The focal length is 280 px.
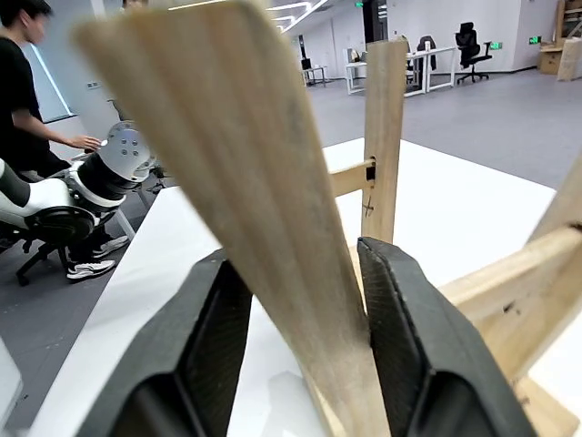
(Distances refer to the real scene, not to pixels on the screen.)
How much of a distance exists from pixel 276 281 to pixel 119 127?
1.130 feet

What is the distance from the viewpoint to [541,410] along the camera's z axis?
0.624 ft

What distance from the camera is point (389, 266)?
0.067 m

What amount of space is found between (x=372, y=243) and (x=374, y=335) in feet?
0.086

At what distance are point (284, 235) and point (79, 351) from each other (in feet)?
1.341

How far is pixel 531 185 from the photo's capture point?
1.470ft

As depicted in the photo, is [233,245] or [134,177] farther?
[134,177]

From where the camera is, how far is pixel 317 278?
7.2 cm

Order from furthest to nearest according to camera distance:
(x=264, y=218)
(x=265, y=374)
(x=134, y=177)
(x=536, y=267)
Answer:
1. (x=134, y=177)
2. (x=265, y=374)
3. (x=536, y=267)
4. (x=264, y=218)

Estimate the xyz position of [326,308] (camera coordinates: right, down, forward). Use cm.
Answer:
(0.7, 2.2, 7.8)

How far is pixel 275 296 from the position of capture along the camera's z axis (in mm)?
72

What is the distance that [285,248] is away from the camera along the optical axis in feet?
0.216

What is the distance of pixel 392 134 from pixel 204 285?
180 mm

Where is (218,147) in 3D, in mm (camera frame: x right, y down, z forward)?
(-16, -16, 54)

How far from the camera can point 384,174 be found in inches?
8.51

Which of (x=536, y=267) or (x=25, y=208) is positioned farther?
(x=25, y=208)

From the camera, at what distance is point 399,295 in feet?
0.202

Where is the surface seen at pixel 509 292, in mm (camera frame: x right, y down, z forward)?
(90, 26, 119)

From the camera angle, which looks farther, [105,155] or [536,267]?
[105,155]

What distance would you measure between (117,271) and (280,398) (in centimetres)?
39.6

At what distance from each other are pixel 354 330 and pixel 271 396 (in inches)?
7.77

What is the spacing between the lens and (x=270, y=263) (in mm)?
66

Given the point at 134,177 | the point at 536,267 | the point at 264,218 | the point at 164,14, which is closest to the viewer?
the point at 164,14
